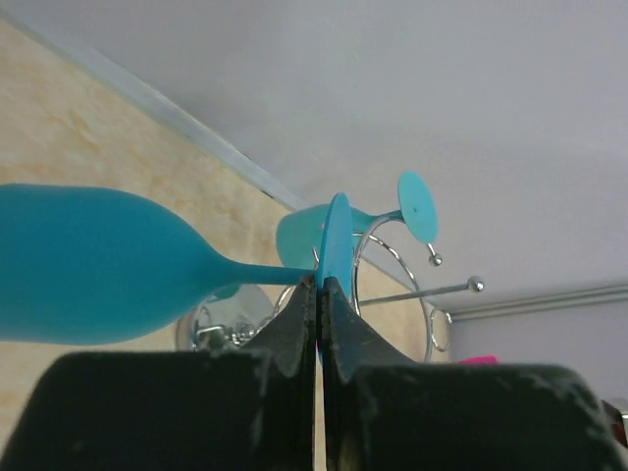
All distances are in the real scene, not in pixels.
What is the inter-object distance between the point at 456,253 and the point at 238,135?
519 mm

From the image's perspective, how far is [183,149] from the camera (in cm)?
49.7

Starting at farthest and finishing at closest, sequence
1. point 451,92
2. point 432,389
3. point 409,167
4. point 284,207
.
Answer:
point 284,207 → point 409,167 → point 451,92 → point 432,389

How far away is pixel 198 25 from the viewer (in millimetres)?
400

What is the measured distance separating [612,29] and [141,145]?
0.514 meters

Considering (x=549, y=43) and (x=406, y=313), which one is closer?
(x=549, y=43)

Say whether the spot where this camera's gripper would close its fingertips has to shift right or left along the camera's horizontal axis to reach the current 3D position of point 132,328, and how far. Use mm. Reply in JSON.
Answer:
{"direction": "left", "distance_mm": 80}

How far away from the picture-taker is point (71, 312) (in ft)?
0.485

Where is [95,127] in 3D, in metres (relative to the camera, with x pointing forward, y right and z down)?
(0.412, -0.243, -0.119)

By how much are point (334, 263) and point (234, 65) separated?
36.7 cm

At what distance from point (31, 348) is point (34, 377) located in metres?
0.024

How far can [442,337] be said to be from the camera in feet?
3.366

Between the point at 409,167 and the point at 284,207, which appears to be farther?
the point at 284,207

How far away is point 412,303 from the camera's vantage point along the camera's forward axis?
92.0 cm

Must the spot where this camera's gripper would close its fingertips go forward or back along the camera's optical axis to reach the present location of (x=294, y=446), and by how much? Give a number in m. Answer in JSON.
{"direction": "back", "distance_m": 0.088}

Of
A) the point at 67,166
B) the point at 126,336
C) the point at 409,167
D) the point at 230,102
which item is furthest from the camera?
the point at 409,167

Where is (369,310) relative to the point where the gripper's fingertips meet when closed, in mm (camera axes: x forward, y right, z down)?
(608, 98, 128)

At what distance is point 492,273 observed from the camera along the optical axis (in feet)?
2.907

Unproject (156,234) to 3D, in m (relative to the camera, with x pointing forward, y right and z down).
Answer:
(0.161, -0.069, -0.001)

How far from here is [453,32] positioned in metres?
0.388

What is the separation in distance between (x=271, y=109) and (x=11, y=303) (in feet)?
1.338

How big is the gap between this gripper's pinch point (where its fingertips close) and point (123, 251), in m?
0.080

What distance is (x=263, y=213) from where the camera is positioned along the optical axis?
587 millimetres

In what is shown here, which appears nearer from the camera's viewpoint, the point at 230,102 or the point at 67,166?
the point at 67,166

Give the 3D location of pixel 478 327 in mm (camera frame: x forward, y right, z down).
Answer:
(1061, 443, 253)

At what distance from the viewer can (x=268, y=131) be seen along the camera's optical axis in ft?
1.759

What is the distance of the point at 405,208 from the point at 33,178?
0.348 metres
